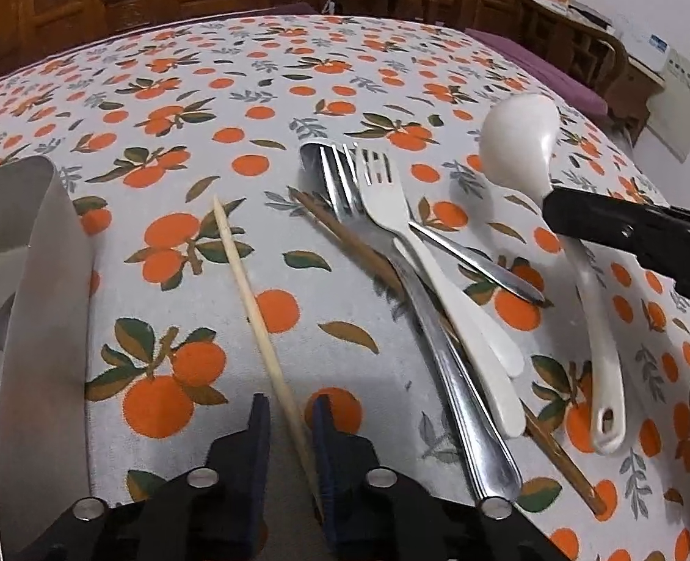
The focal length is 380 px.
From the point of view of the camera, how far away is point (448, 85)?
34.4cm

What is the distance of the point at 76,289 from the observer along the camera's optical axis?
124mm

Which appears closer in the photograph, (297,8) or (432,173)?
(432,173)

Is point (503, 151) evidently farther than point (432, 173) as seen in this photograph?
No

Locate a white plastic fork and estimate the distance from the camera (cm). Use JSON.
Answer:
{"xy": [391, 203], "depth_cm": 18.1}

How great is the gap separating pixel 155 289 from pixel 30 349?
0.071m

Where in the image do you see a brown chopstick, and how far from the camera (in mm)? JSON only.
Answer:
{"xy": [347, 238], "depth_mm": 173}

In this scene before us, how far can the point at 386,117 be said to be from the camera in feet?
0.876

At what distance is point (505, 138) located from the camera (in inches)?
5.94

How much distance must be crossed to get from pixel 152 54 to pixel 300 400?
41.6 cm

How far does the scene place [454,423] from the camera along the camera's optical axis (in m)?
0.132

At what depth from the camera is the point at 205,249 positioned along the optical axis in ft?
0.542

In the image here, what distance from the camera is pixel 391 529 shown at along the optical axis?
0.200 ft

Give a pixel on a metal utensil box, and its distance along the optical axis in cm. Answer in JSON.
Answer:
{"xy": [48, 276], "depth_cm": 9.9}

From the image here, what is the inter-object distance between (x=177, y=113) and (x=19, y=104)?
244 mm

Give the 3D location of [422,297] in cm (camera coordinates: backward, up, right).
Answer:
(-14.9, -0.7, 3.1)

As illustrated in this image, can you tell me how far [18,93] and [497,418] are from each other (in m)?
0.559

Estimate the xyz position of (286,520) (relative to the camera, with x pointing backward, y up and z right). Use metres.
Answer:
(-0.103, -0.077, -0.017)

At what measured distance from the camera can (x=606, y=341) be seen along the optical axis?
0.394ft

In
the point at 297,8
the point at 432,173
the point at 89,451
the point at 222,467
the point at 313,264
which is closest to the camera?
the point at 222,467

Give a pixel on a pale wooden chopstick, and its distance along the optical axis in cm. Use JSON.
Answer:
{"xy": [259, 319], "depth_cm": 14.5}
